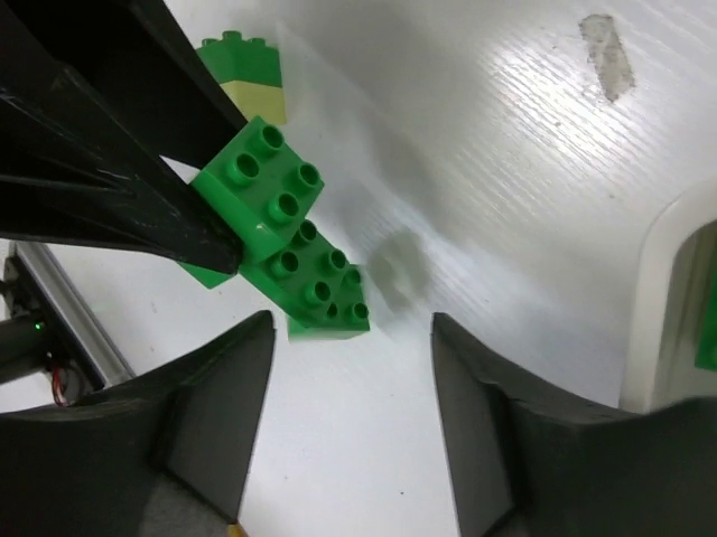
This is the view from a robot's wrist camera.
1. Would it be accurate to say the long dark green lego @ <232, 58> is farther from the camera than the small dark green lego @ <258, 184>?
Yes.
2. Someone ordered these by distance from the lens, farthest first: the long dark green lego @ <232, 58>, then the small dark green lego @ <258, 184>. Is that wrong or correct?
Correct.
3. Moving your eyes downward from the top of the picture, which do you hit first: the long dark green lego @ <232, 58> or the small dark green lego @ <258, 184>?
The long dark green lego.
4. Which is safer from a crop that removes the top part of the photo, the long dark green lego @ <232, 58> or the small dark green lego @ <258, 184>?
The small dark green lego.
